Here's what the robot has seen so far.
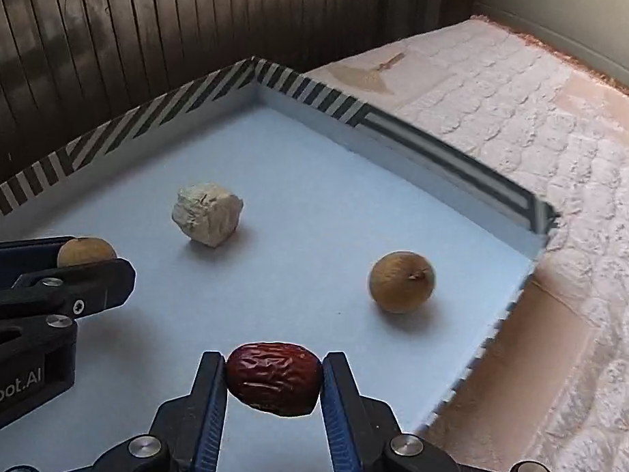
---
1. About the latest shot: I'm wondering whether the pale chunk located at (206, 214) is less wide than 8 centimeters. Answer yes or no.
Yes.
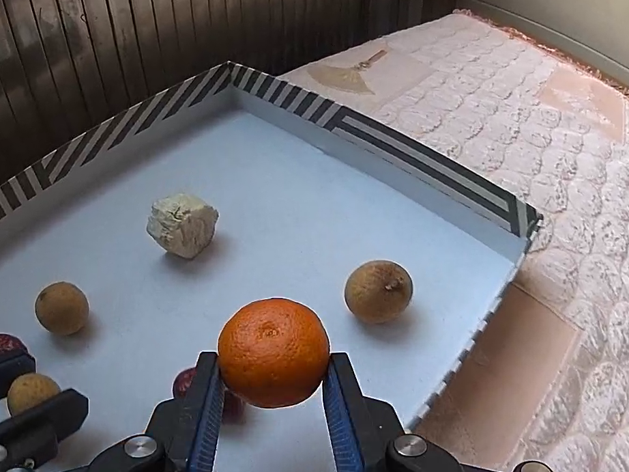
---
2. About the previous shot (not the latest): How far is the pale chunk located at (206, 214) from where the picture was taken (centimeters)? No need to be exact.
Approximately 19 centimeters.
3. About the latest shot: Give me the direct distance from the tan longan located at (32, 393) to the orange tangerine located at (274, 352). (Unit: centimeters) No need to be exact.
Approximately 9 centimeters.
